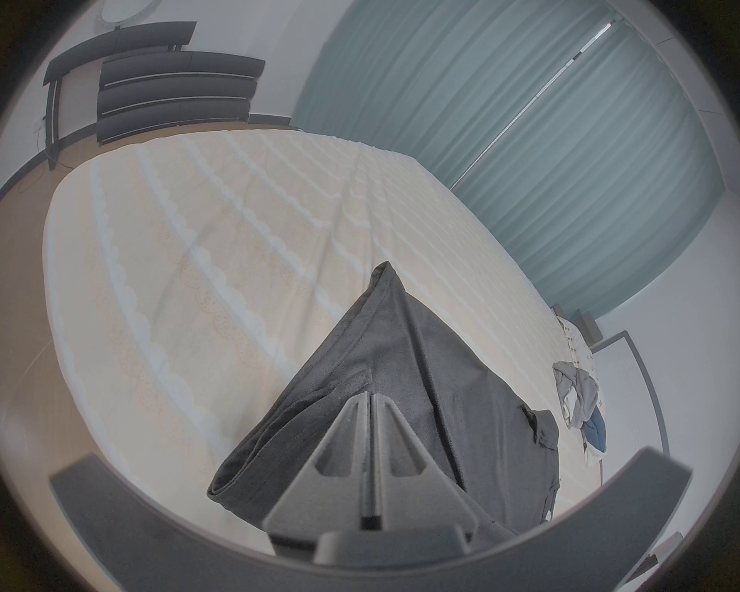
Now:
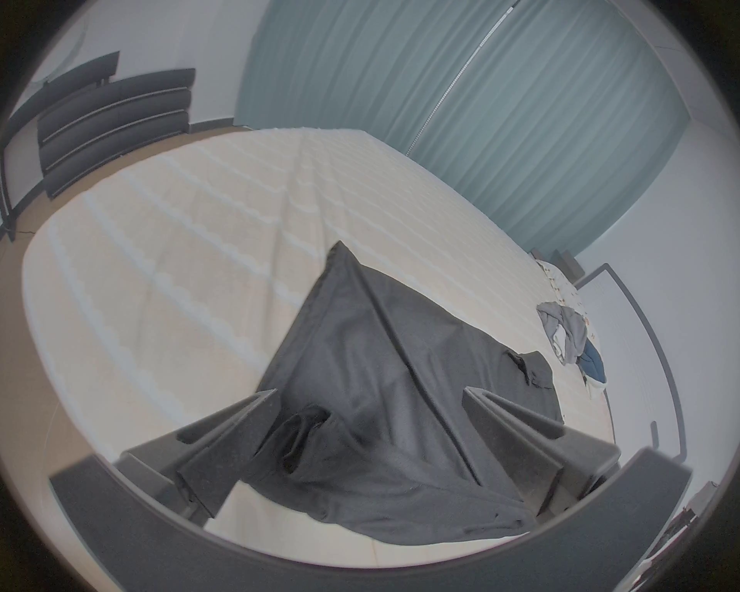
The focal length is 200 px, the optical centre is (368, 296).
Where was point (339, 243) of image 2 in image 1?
[386, 263]
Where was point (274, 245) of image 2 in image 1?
[322, 250]
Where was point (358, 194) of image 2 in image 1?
[405, 219]
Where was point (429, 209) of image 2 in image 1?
[467, 248]
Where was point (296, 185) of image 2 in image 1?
[349, 196]
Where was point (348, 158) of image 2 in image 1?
[399, 181]
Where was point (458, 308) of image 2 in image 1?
[484, 353]
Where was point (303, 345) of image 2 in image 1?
[335, 361]
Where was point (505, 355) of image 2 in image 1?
[519, 409]
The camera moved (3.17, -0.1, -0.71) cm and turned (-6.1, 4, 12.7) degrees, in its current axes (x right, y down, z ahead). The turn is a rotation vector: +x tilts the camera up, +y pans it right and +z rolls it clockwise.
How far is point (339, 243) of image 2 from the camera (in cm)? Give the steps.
Same point in image 1: (386, 263)
Lens distortion: small
Corrected for the turn = (386, 263) rotated by (6.1, -4, -12.7) degrees = (362, 239)
Disparity in x = 362 - 339 = 23 px
Pixels from centre = 362 - 368 = -6 px
Depth = (focal length · move right - pixels from centre · move ahead) / disparity = (200 · 3.17 - (-6) · (-0.71)) / 23 = (634 - 4.26) / 23 = 629.74 / 23 = 27.4 cm
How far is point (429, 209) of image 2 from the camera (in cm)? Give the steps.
Same point in image 1: (467, 248)
Lens distortion: too large to triangulate
Depth ≈ 57.5 cm
